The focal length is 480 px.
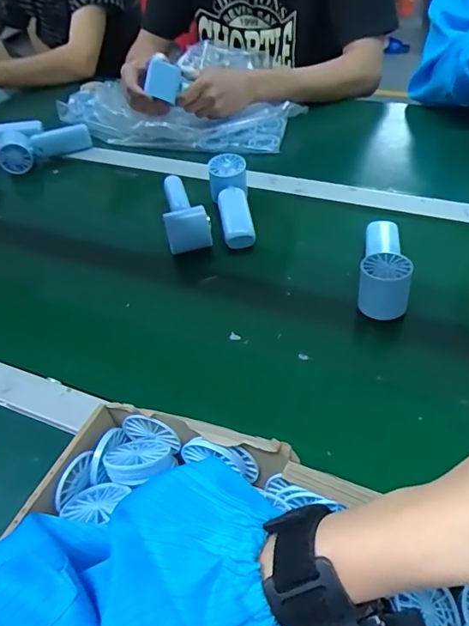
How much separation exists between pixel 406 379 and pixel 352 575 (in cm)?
38.2

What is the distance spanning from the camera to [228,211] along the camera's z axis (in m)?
0.651

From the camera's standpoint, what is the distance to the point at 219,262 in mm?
671

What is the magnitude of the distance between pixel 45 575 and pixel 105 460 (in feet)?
0.434

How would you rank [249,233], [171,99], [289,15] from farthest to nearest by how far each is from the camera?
[289,15]
[171,99]
[249,233]

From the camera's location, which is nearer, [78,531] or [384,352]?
[78,531]

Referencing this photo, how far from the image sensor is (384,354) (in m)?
0.553

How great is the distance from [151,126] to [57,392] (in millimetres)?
539

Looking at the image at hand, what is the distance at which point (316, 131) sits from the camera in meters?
0.968

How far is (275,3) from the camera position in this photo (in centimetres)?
100.5

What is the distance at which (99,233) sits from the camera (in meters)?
1.402

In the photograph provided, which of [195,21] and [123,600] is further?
[195,21]

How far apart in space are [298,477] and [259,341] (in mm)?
201

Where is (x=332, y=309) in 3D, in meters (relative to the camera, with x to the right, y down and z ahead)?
(0.112, -0.003, 0.551)

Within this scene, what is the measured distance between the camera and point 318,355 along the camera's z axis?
53.0cm

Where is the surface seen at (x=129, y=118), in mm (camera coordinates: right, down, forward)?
(-189, -351, 899)

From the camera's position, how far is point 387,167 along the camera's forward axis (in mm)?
1056

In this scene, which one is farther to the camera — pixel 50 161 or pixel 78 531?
pixel 50 161

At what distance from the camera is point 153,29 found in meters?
1.089

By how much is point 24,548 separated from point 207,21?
110.9 cm

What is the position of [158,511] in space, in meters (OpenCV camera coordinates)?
(-0.038, 0.099, 0.240)

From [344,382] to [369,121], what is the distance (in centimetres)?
67.9

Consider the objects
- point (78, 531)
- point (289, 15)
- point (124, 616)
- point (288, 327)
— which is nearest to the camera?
point (124, 616)
